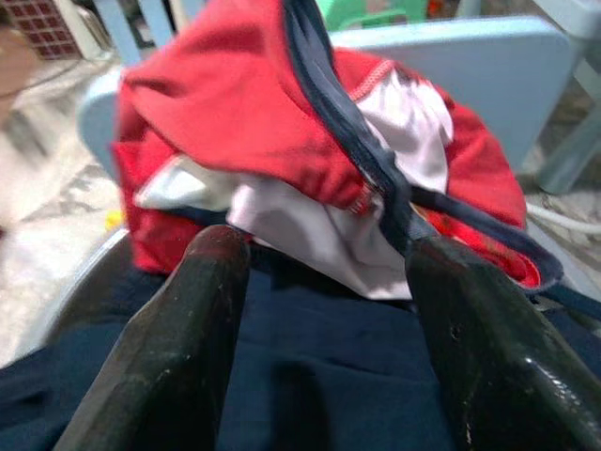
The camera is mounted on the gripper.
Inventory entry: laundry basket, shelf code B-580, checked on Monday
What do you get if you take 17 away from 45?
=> 28
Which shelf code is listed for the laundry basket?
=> The laundry basket's shelf code is B-580.
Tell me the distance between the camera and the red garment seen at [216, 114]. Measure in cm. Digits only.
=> 16.5
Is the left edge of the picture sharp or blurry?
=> Rather blurry
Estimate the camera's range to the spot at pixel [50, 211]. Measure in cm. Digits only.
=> 98.3
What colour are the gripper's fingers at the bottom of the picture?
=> Black
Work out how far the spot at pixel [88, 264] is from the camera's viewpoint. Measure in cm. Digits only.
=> 24.4
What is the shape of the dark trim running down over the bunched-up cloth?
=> A long, narrow strip
